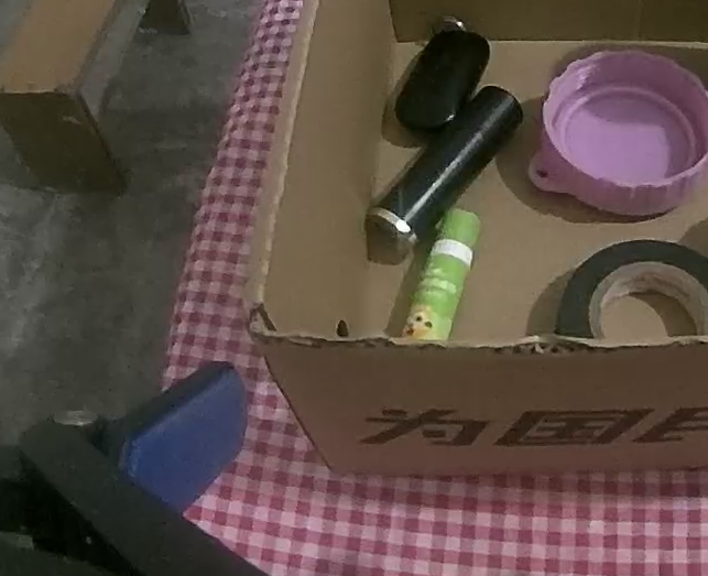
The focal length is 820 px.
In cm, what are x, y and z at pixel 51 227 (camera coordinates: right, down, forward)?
(-37.2, -6.3, 95.7)

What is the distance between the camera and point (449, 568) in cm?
25.6

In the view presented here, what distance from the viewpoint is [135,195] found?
96.0 cm

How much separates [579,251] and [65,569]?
0.861ft

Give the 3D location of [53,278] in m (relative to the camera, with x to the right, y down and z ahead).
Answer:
(-0.353, -0.003, 0.917)

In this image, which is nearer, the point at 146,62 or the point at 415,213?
the point at 415,213

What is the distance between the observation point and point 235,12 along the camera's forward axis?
1098mm

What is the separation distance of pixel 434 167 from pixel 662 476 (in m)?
0.142

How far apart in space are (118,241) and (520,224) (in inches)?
27.73

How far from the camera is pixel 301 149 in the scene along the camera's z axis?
21.7 cm

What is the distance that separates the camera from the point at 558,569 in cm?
25.0

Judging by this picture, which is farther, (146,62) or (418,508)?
(146,62)

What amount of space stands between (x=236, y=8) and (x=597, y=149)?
2.939ft

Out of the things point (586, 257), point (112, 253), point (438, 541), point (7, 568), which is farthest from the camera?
point (112, 253)

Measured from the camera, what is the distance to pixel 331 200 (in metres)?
0.257

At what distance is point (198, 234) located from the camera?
13.36 inches

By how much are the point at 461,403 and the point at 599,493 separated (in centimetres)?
8.6

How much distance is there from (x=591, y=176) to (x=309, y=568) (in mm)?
173

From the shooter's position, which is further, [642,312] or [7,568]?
[642,312]

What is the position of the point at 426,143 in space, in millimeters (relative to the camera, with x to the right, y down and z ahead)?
(30, -60, 340)

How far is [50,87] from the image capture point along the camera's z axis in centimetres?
83.0

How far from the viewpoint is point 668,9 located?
33.7cm

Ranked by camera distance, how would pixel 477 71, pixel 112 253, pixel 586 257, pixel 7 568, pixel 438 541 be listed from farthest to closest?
pixel 112 253, pixel 477 71, pixel 586 257, pixel 438 541, pixel 7 568
